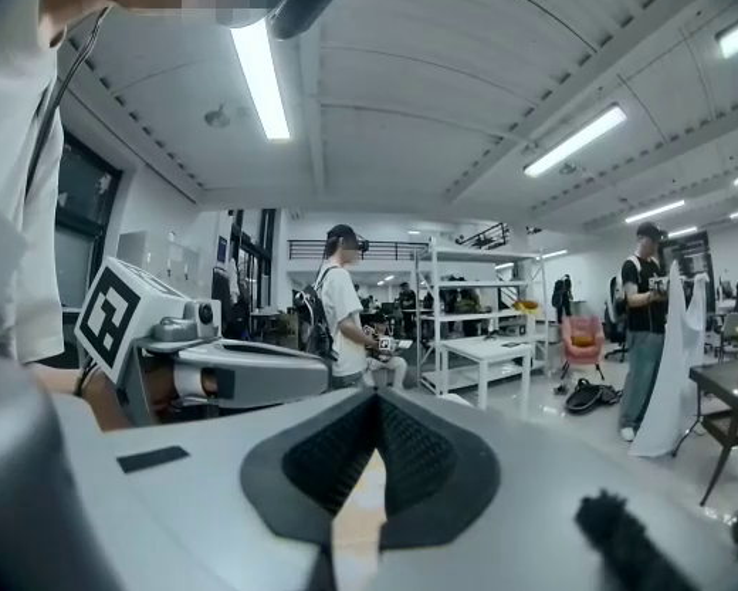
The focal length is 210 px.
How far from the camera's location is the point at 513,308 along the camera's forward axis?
9.331 ft

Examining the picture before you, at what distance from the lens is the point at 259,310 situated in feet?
13.580

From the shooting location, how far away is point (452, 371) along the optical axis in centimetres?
286.0

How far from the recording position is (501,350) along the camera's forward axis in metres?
1.708

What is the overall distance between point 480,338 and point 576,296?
354.9 centimetres

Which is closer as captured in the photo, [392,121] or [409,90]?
[409,90]

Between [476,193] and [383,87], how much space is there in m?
2.309

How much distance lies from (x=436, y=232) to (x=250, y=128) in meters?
3.879

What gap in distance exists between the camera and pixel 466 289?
3.025 m

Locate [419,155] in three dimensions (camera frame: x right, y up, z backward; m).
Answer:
(0.573, 1.629, -2.161)

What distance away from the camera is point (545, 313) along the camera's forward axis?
2.718 metres

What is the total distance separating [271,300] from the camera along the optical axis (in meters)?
4.592

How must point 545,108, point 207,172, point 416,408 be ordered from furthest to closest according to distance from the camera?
point 207,172, point 545,108, point 416,408

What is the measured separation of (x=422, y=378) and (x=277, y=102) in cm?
335.1

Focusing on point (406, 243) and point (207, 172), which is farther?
point (406, 243)

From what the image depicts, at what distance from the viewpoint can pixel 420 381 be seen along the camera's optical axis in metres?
2.898

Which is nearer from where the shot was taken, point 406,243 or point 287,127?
point 287,127

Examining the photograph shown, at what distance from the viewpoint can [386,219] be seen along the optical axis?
437.1 centimetres

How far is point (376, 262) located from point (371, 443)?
14.761 feet

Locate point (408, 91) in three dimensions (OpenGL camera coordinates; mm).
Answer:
(296, 1661, -1306)

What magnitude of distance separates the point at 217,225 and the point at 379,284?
3.411 metres

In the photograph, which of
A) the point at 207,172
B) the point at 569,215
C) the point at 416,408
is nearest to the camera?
the point at 416,408

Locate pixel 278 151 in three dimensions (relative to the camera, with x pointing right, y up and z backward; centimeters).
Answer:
(-102.2, 157.8, -200.1)
